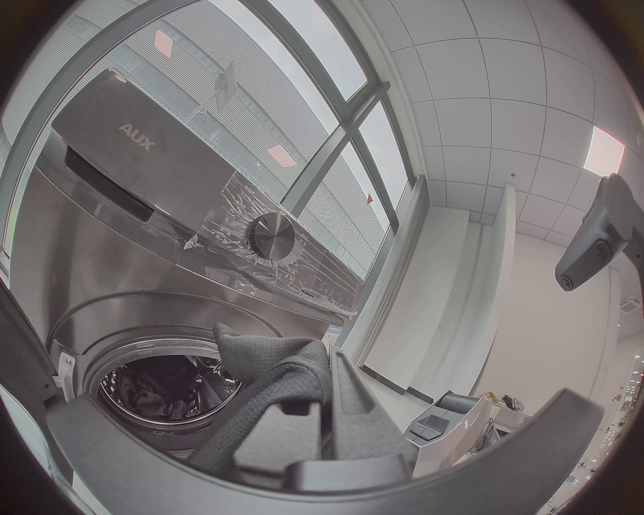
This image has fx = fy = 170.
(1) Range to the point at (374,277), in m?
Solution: 2.005 meters from the camera.
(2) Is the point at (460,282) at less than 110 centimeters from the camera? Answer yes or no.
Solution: No.
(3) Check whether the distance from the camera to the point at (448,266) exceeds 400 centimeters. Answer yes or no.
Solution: No.
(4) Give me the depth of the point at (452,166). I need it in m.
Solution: Estimated at 1.780 meters.
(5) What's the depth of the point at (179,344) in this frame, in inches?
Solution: It's 6.5 inches away.
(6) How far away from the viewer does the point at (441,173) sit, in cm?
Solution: I'd estimate 198.9 centimeters.
